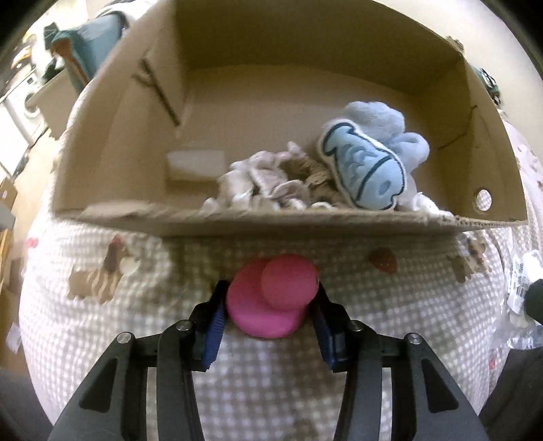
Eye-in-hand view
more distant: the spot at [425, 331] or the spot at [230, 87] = the spot at [230, 87]
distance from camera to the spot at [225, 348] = 10 cm
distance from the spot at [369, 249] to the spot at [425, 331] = 8 cm
